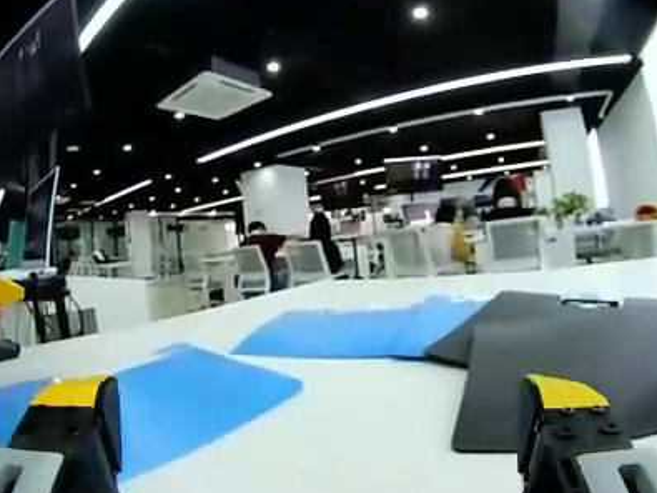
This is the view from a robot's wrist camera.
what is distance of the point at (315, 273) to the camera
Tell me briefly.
The distance from the camera to the point at (315, 273) is 338.3 centimetres.
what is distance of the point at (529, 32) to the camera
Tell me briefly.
The distance from the camera to the point at (529, 32) is 302.6 centimetres.
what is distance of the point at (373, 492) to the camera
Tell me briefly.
The distance from the camera to the point at (373, 492) is 18.6 centimetres.
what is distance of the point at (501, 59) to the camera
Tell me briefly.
The distance from the camera to the point at (501, 59) is 369.7 centimetres.
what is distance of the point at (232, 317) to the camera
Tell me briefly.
The distance from the camera to the point at (232, 317) is 77.9 centimetres.
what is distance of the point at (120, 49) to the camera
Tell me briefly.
The distance from the camera to the point at (120, 49) is 263.9 centimetres.
